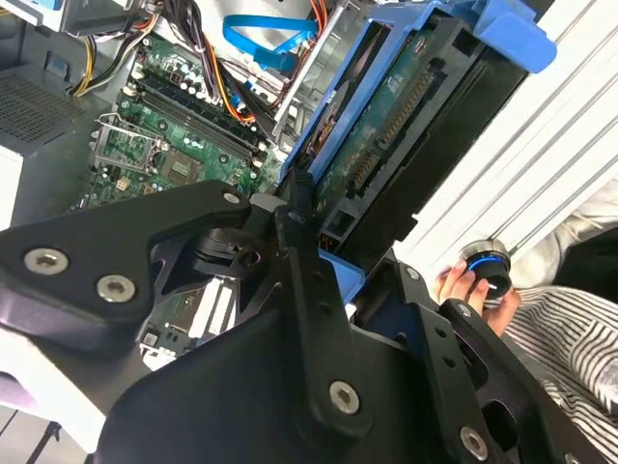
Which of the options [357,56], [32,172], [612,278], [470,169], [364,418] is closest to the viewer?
[364,418]

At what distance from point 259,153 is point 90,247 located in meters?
0.36

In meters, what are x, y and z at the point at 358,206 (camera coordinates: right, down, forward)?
(0.016, -0.007, 0.118)

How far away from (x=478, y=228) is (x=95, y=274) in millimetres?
508

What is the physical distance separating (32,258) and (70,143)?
363 millimetres

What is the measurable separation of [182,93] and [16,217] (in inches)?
7.57

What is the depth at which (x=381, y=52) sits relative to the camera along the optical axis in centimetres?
13.0

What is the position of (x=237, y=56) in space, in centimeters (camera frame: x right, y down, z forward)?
(-7.4, -18.2, 40.1)

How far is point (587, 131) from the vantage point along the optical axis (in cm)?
42.8

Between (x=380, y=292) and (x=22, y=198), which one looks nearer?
(x=380, y=292)

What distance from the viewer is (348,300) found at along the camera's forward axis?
0.13 m

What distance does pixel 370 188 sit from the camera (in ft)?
0.38

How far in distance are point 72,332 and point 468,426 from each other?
0.07 meters

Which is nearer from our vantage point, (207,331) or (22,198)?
(22,198)

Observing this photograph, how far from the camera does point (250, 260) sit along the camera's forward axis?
11.0 cm

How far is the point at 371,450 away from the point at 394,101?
8.8 centimetres

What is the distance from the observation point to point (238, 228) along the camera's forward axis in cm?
10.9

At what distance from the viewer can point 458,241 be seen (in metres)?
0.51

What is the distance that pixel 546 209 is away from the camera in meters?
0.48

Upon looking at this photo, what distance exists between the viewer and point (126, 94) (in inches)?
15.26

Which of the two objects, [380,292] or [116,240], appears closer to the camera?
[116,240]

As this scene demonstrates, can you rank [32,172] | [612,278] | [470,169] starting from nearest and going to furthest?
[32,172] → [470,169] → [612,278]

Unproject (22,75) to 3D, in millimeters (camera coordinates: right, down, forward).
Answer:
(-283, -153, 376)
